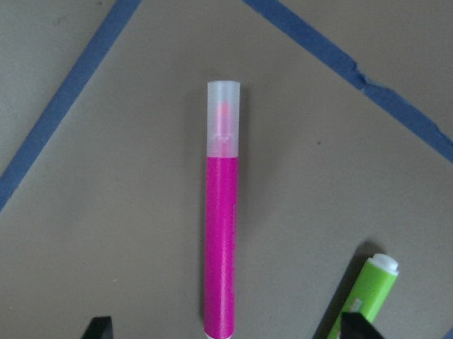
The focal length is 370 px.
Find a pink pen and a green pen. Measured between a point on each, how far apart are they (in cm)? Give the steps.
Pink pen: at (219, 245), depth ≈ 18.6 cm
Green pen: at (371, 290), depth ≈ 18.5 cm
Gap across the image ≈ 7.8 cm
Depth gap = 18.6 - 18.5 = 0.1 cm
Total distance = √(gap across the image² + depth gap²) = √(7.8² + 0.1²) = 7.8 cm
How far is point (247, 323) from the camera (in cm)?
20.4
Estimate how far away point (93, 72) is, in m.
0.187
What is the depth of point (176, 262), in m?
0.200
